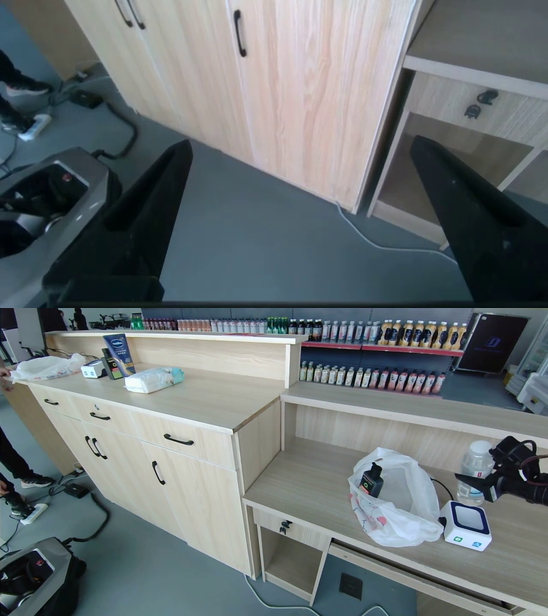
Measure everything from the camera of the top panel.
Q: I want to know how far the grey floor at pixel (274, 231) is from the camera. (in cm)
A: From where the picture was taken, the grey floor at pixel (274, 231) is about 100.4cm away.
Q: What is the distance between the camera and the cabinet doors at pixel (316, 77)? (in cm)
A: Relative to the camera, the cabinet doors at pixel (316, 77) sits at a depth of 68.2cm.
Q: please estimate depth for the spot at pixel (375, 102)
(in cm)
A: The camera is separated from the spot at pixel (375, 102) by 65.4cm.
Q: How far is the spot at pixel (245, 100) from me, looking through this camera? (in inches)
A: The camera sees the spot at pixel (245, 100) at a depth of 33.9in.
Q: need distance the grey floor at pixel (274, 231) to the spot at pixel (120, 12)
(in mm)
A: As the crow flies, the grey floor at pixel (274, 231) to the spot at pixel (120, 12) is 880mm.
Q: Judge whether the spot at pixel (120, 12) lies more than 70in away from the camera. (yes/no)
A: no
